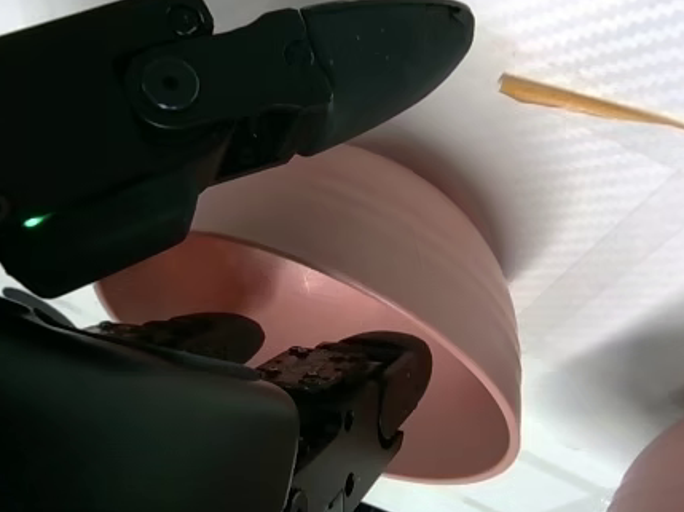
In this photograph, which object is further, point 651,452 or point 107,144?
point 651,452

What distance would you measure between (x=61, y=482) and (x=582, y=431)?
0.235 meters

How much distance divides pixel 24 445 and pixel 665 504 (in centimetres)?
16.5

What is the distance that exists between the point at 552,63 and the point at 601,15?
1.4cm

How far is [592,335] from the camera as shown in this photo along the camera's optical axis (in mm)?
207

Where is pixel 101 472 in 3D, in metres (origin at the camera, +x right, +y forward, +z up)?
(-0.027, 0.070, -0.025)

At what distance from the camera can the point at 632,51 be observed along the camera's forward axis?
12.9 centimetres

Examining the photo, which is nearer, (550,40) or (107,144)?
(107,144)

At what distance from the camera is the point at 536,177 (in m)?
0.164

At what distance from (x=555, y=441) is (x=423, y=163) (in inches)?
6.33

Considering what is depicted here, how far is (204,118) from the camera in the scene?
85 millimetres

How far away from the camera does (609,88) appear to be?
0.137 metres

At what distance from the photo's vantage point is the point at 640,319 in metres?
0.192

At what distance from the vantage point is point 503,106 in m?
0.150

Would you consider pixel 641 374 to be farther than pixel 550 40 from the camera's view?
Yes

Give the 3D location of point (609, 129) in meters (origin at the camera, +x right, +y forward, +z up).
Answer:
(0.061, 0.145, 0.029)

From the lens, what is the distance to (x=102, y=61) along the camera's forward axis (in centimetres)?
8.3

